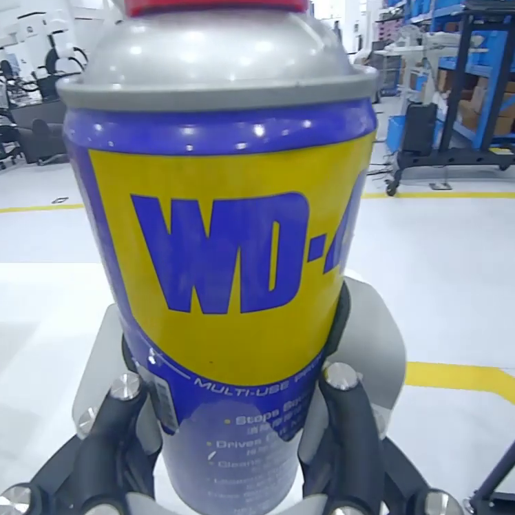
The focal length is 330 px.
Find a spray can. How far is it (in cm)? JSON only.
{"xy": [218, 136], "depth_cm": 5.0}
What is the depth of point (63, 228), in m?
2.217
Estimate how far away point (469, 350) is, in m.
1.044
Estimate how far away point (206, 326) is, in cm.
7.0
